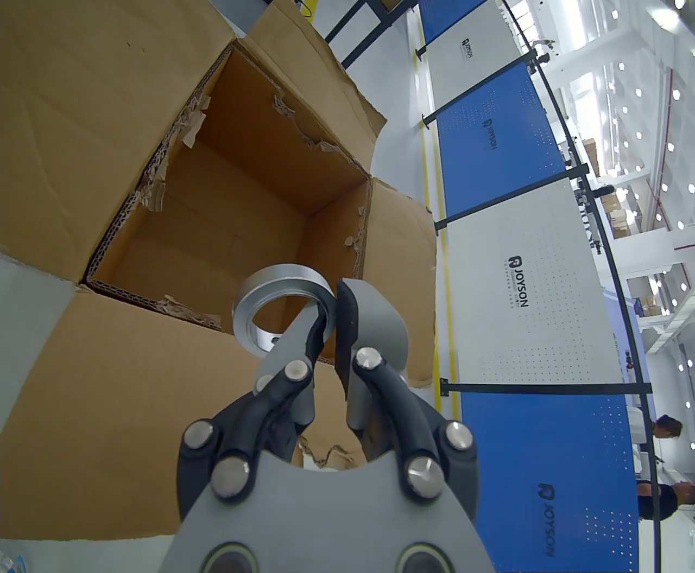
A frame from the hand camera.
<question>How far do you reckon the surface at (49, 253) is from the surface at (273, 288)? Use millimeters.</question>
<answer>Straight line: 129 mm.</answer>
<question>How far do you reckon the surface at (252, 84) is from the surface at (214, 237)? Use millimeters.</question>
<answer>Straight line: 203 mm.</answer>
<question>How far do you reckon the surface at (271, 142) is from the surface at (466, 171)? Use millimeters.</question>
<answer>Straight line: 2213 mm.</answer>
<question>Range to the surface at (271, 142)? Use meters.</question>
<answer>0.374 m from the camera.</answer>
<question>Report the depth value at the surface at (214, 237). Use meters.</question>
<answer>Close to 0.368 m.</answer>
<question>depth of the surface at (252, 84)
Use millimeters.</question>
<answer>304 mm from the camera.</answer>
